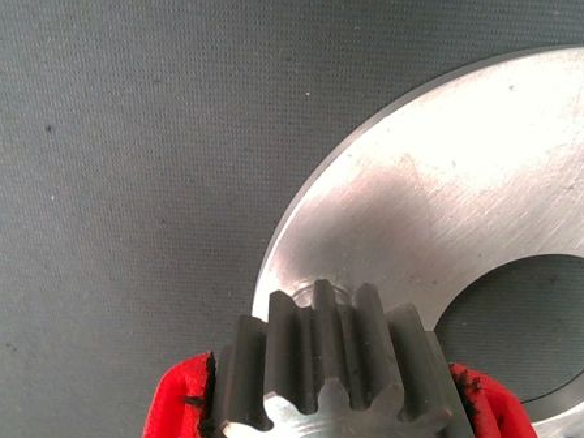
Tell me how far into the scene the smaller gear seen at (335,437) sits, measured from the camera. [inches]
The camera is 2.9 in from the smaller gear seen at (335,437).

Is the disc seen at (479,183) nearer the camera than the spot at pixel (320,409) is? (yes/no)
No

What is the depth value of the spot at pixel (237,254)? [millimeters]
Estimated at 118 mm.

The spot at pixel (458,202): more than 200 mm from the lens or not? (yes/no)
No

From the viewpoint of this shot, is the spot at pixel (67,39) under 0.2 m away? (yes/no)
Yes

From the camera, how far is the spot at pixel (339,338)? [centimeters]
It's about 8.1 cm away.

